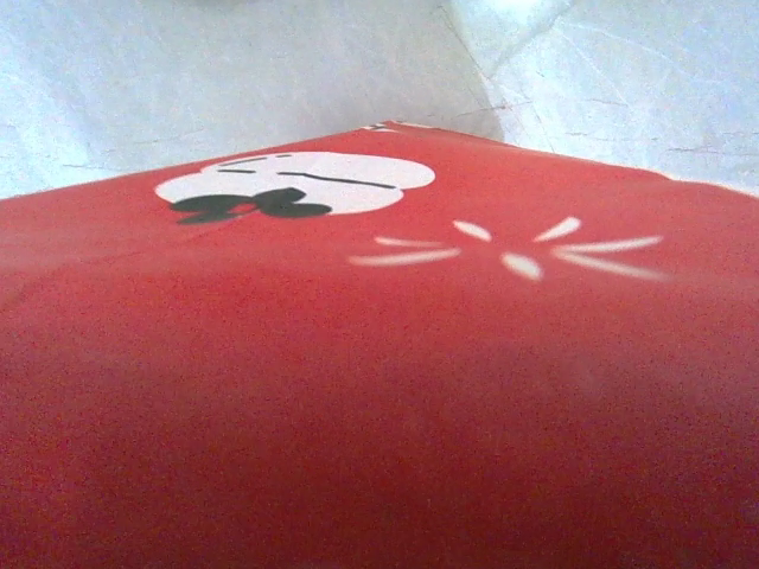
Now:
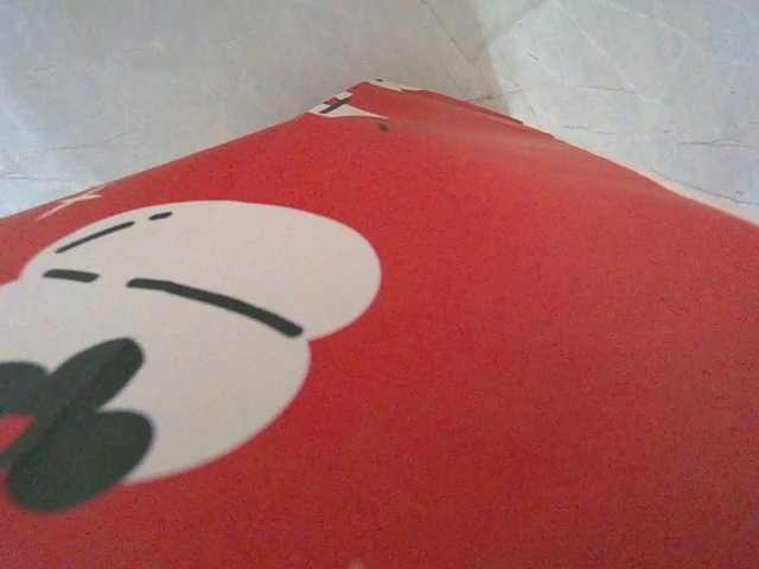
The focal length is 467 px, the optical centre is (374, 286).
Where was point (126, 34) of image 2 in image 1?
[201, 50]
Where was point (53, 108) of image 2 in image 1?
[134, 109]
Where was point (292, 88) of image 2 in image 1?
[336, 96]
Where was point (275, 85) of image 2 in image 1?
[322, 93]
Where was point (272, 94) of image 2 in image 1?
[319, 100]
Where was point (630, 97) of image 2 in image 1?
[622, 109]
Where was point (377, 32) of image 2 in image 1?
[410, 51]
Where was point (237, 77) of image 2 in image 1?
[291, 86]
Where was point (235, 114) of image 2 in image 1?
[287, 117]
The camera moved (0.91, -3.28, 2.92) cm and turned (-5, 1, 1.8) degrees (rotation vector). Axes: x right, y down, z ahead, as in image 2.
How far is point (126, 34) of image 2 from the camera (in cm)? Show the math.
In image 1: (201, 50)
Lens distortion: small
Corrected for the turn = (201, 50) rotated by (5, -1, -1.8) degrees = (174, 1)
Disparity in x = 174 - 126 = 48 px
Pixels from centre = 174 - 374 = -200 px
Depth = (focal length · move right - pixels from centre · move ahead) / disparity = (467 · 0.91 - (-200) · 2.92) / 48 = (424.97 - (-584)) / 48 = 1008.97 / 48 = 21.0 cm
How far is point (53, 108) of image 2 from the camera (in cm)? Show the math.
In image 1: (134, 109)
Lens distortion: small
Corrected for the turn = (134, 109) rotated by (5, -1, -1.8) degrees = (108, 67)
Disparity in x = 108 - 53 = 55 px
Pixels from centre = 108 - 374 = -266 px
Depth = (focal length · move right - pixels from centre · move ahead) / disparity = (467 · 0.91 - (-266) · 2.92) / 55 = (424.97 - (-776.72)) / 55 = 1201.69 / 55 = 21.8 cm
